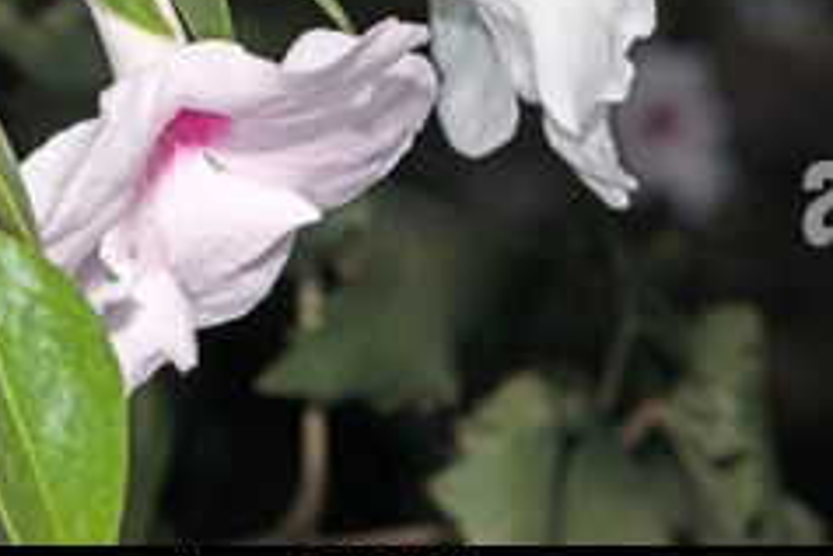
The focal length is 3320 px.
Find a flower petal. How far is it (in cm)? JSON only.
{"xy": [194, 260], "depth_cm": 39.6}
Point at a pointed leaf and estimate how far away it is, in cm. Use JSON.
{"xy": [40, 389], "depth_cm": 33.6}
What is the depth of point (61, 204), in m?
0.371
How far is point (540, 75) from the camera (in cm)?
42.0
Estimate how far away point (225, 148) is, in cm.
39.8
